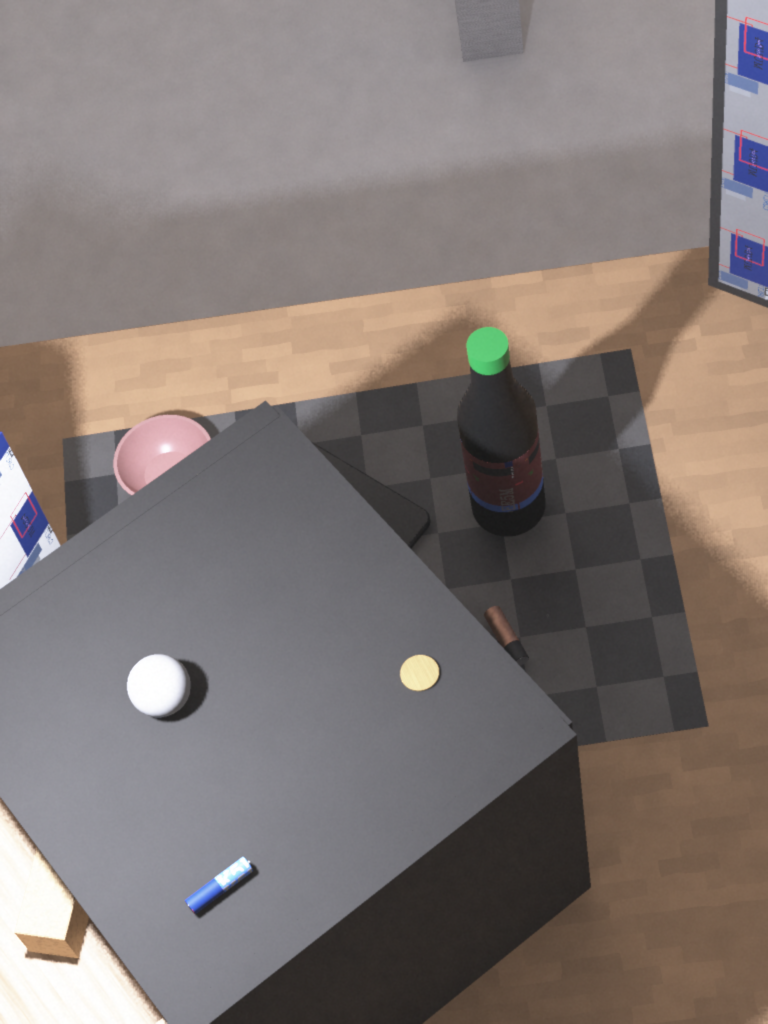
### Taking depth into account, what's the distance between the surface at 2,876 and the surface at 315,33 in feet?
6.5

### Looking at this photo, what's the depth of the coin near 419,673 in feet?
4.5

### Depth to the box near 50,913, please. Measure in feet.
4.6

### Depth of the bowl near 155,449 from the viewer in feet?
5.9

